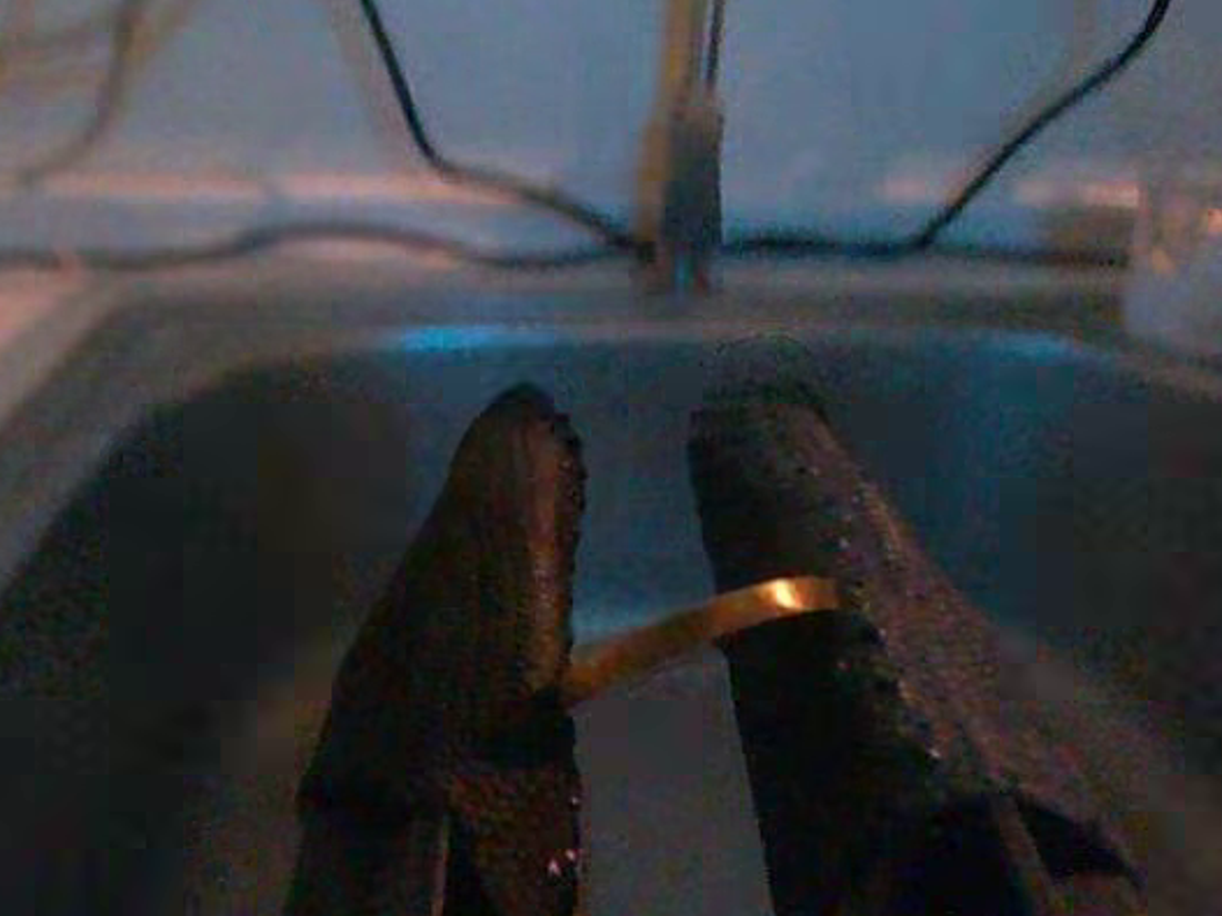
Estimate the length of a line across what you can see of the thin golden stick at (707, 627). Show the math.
Actual size ≈ 2.1 cm
Edges: (565, 680), (837, 580)
Apparent size = √((837 − 565)² + (680 − 580)²) = 290 px
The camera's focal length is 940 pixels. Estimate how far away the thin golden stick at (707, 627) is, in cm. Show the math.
Distance = focal length × actual size ÷ apparent size = 940 × 2.1 ÷ 290 = 6.8 cm
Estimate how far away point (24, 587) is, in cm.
24.9
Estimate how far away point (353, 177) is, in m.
0.477
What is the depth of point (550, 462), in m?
0.085
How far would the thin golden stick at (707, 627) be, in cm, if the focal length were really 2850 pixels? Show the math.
Distance = focal length × actual size ÷ apparent size = 2850 × 2.1 ÷ 290 = 20.6 cm
